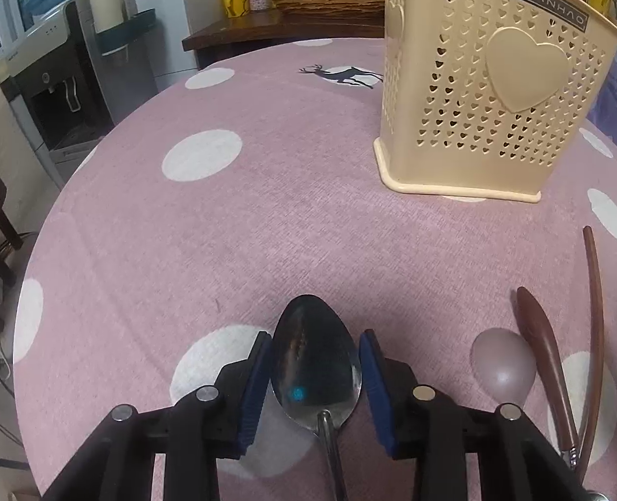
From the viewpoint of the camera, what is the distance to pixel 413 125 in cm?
14.3

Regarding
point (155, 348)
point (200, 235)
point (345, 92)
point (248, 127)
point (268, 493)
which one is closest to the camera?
point (268, 493)

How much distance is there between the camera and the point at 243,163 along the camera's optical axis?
0.206 metres

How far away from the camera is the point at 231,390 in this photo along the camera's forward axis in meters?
0.082

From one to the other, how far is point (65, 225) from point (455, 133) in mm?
297

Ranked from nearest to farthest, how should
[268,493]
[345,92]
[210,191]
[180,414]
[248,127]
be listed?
[180,414] → [268,493] → [210,191] → [248,127] → [345,92]

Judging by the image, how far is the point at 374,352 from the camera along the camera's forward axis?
0.098 metres

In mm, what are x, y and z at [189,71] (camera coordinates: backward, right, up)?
(-728, -365, 553)

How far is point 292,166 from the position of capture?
0.658ft

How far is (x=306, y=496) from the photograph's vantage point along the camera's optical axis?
8.7cm

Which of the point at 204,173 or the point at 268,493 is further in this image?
the point at 204,173

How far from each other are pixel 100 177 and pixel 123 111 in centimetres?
63.3

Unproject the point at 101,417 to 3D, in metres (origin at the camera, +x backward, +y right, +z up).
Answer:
(-0.104, -0.107, -0.083)

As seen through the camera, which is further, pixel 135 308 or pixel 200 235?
pixel 200 235

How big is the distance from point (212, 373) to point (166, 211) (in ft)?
0.383

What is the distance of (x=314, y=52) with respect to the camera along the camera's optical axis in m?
0.370

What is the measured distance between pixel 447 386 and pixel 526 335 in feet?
0.177

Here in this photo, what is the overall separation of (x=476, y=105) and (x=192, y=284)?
18.2 centimetres

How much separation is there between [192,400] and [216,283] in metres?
0.082

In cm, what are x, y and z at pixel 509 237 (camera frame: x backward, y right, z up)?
(-15.7, 12.9, 1.0)

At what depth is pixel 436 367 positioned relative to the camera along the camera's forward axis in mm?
117

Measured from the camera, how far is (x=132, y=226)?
0.583 ft

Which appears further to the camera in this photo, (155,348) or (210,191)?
(210,191)
